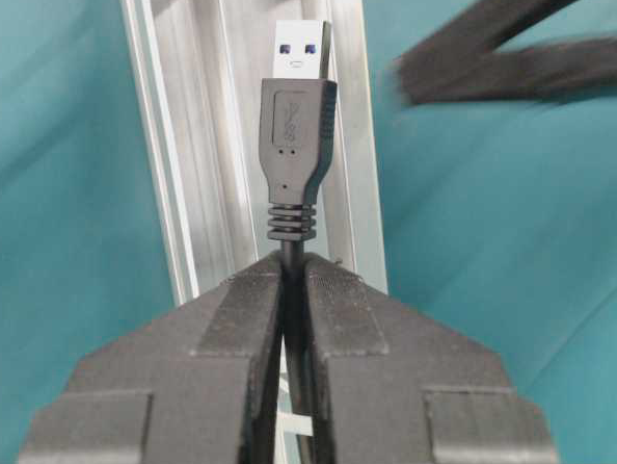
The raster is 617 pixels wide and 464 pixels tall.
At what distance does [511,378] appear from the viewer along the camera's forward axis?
0.276m

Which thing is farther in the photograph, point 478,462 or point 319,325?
point 319,325

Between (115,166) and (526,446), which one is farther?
(115,166)

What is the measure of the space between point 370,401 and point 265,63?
0.115 meters

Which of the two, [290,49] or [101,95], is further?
[101,95]

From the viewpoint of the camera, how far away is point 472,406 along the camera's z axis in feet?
0.265

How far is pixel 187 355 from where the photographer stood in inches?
3.68

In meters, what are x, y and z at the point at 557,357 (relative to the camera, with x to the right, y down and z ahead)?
(0.105, 0.053, 0.285)

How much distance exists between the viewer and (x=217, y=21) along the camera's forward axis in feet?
0.554

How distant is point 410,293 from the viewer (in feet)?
0.810

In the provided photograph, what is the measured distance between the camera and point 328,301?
0.392 ft

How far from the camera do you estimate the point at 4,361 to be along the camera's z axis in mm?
186

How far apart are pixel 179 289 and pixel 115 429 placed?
116 millimetres

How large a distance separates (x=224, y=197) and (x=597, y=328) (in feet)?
0.635

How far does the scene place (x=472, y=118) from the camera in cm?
24.4

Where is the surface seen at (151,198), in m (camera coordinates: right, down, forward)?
(-0.046, -0.010, 0.197)

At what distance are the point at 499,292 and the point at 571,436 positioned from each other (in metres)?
0.086

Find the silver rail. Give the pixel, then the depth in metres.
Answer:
(239, 111), 0.174 metres
